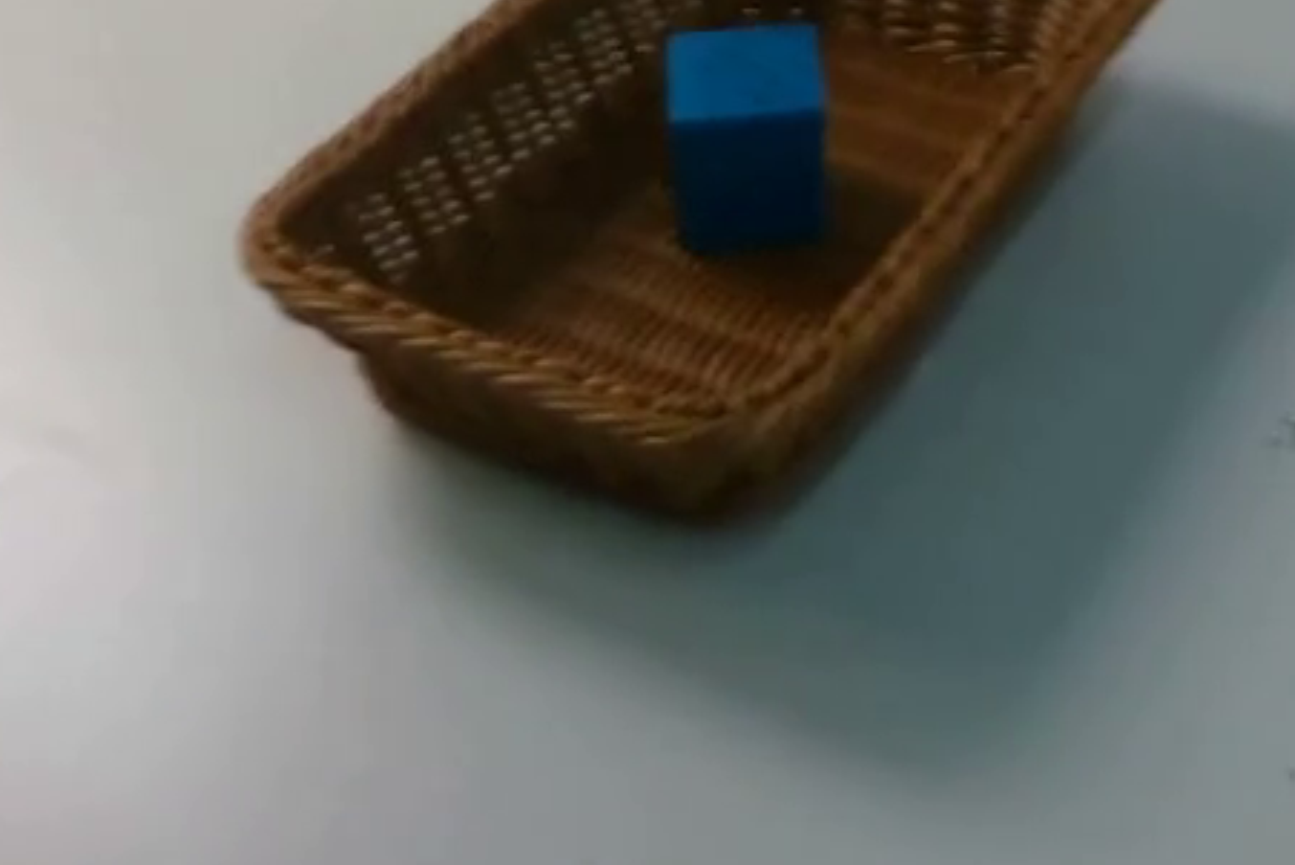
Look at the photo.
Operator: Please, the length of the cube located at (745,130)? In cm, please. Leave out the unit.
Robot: 7.2
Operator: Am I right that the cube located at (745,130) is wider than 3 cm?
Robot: yes
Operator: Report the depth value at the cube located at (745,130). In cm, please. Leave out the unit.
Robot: 54.7
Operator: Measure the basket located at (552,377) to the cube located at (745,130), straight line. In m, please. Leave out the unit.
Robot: 0.129
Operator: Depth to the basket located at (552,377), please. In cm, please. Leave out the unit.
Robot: 46.5
